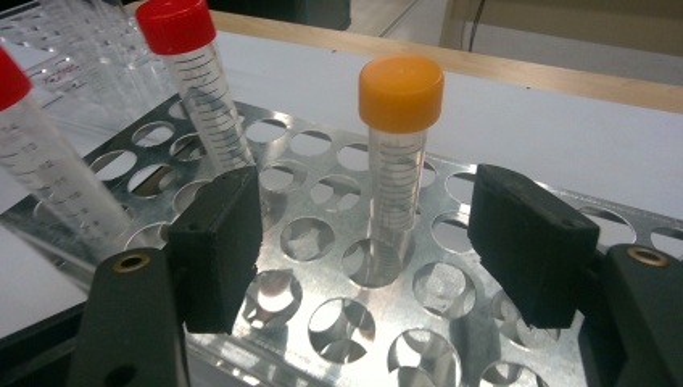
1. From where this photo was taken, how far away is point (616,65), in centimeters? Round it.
Depth: 177cm.
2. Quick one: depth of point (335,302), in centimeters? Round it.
Maybe 10cm.
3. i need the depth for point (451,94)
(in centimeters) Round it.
Roughly 32cm from the viewpoint.
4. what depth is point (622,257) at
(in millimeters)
Looks like 63mm.
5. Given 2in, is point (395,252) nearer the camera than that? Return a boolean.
false
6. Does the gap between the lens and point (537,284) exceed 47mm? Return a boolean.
true
